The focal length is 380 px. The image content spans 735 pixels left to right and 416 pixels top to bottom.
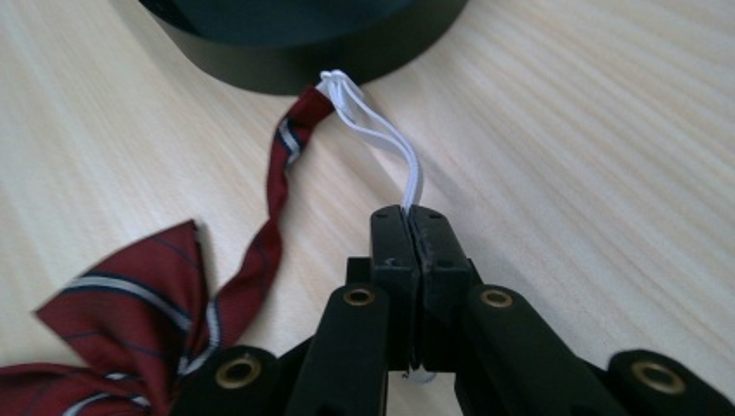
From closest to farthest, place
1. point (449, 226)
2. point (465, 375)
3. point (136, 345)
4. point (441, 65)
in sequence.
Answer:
1. point (465, 375)
2. point (449, 226)
3. point (136, 345)
4. point (441, 65)

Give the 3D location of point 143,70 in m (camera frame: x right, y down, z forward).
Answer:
(-0.099, -0.061, 0.165)

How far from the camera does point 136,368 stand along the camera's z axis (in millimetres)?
116

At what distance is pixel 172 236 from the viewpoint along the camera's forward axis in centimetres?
13.5

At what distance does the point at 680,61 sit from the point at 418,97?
3.90 inches

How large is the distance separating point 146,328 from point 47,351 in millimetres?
48

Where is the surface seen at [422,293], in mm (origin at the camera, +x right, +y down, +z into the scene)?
(11, 18, 78)

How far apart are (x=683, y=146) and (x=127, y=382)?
201mm

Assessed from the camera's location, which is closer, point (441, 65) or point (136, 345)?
point (136, 345)

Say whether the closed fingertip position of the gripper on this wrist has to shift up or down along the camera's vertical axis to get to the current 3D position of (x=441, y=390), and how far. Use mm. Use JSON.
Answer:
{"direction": "down", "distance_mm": 49}

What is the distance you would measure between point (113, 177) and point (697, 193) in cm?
21.5

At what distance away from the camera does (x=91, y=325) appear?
0.123 meters

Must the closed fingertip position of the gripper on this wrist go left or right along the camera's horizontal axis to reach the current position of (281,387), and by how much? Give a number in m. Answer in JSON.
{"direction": "left", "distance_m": 0.022}

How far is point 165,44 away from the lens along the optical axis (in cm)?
16.8

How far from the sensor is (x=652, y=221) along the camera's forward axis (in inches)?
4.94

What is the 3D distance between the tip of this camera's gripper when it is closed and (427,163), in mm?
38

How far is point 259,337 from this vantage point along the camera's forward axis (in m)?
0.127

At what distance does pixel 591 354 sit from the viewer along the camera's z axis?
11.6 cm

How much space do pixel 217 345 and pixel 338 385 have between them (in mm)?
86

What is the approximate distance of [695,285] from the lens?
0.118 m

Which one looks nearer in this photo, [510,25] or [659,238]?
[659,238]

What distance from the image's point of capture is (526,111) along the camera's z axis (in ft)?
0.464

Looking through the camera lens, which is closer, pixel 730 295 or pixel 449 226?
pixel 449 226

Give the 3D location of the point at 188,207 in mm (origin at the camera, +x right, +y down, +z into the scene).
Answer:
(-68, 0, 143)

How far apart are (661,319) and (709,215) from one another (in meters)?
0.040

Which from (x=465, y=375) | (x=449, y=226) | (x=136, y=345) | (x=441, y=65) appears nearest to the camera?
(x=465, y=375)

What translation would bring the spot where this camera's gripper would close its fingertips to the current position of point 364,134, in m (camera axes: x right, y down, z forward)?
(-0.010, -0.034, 0.027)
